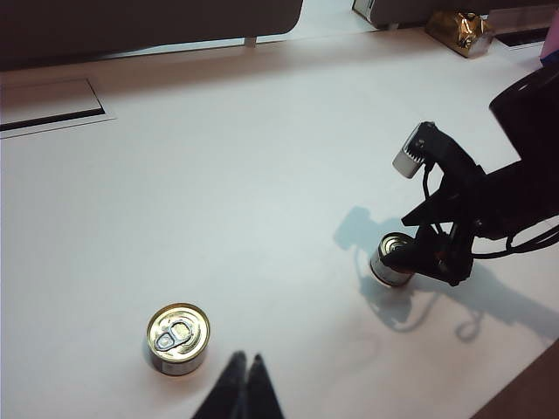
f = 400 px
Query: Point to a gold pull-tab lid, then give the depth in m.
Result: (177, 331), 0.323 m
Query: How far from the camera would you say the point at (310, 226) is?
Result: 0.517 m
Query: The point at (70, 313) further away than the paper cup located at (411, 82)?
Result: no paper cup in view
